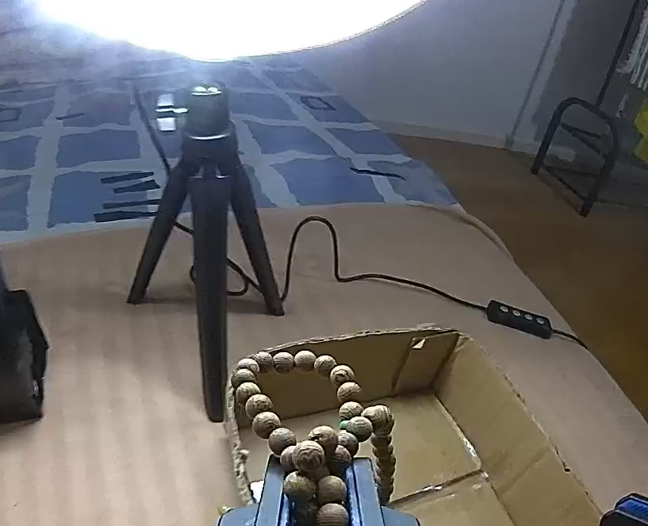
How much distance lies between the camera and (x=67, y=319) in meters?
0.344

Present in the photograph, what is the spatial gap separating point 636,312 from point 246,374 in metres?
1.435

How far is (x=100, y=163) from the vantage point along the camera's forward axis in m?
0.588

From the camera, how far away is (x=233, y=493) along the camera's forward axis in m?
0.259

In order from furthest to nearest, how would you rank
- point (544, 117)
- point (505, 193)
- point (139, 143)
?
point (544, 117)
point (505, 193)
point (139, 143)

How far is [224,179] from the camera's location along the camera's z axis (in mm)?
273

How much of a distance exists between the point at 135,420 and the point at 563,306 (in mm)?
1136

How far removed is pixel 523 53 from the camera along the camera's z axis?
1.791 metres

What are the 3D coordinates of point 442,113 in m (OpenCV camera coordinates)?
(0.470, -0.613, 1.878)

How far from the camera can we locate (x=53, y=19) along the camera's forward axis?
0.762 m

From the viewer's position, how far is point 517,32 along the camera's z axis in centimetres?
172.2

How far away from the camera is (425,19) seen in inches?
62.57

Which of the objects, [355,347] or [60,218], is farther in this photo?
[60,218]

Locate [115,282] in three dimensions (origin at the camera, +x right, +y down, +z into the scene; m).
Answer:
(-0.177, 0.012, 0.390)

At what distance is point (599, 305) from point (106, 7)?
1.338m

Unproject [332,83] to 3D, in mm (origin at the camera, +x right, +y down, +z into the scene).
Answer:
(32, -634, 1643)

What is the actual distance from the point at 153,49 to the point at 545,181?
75.78 inches

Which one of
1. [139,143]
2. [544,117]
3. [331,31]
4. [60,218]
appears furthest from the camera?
[544,117]

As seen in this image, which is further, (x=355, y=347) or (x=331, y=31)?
(x=355, y=347)

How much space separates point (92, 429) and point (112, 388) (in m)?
0.036

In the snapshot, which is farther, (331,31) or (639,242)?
(639,242)

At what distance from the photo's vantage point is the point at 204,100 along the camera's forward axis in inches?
9.88

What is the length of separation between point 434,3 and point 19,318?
1728 mm
